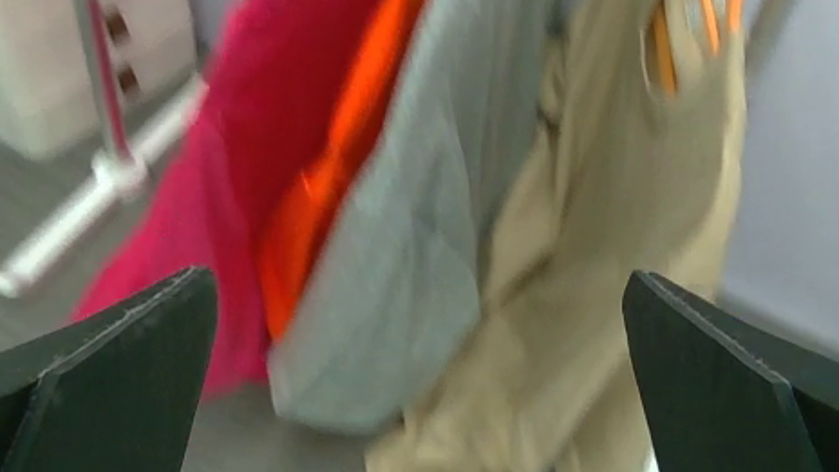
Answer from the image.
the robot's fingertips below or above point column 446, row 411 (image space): above
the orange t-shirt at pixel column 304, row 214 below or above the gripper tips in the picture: above
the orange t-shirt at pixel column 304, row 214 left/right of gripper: left
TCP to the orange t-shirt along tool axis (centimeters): 18
